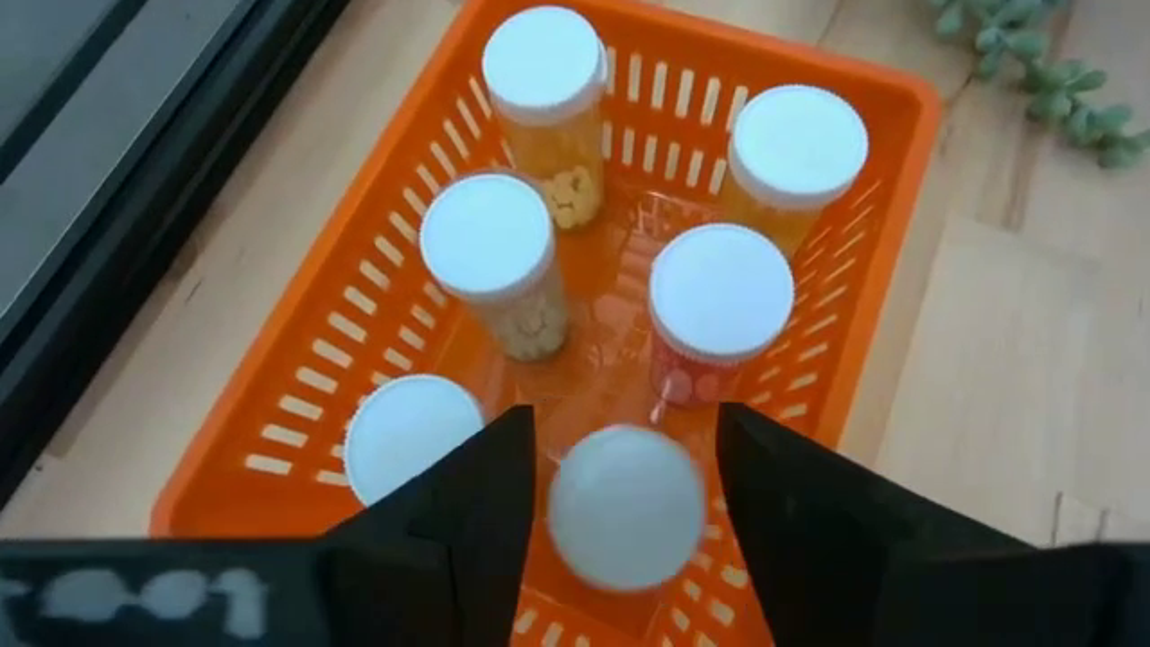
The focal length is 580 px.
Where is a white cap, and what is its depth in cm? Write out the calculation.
Location: (800, 144)
Edge pixels: (734, 133), (862, 162)
Size in pixels = √((862 - 734)² + (162 - 133)²) = 131 px
Real size ≈ 2.5 cm
Distance = focal length · real size / size in pixels = 580 · 2.5 / 131 = 11.1 cm
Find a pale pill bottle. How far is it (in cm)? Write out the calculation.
Location: (545, 54)
Edge pixels: (504, 134), (598, 103)
Size in pixels = √((598 - 504)² + (134 - 103)²) = 99 px
Real size ≈ 2.2 cm
Distance = focal length · real size / size in pixels = 580 · 2.2 / 99 = 12.9 cm
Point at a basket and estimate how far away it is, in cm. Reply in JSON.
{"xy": [365, 326], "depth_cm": 14.2}
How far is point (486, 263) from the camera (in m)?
0.111
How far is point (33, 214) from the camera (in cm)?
19.4
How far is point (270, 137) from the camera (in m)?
0.202
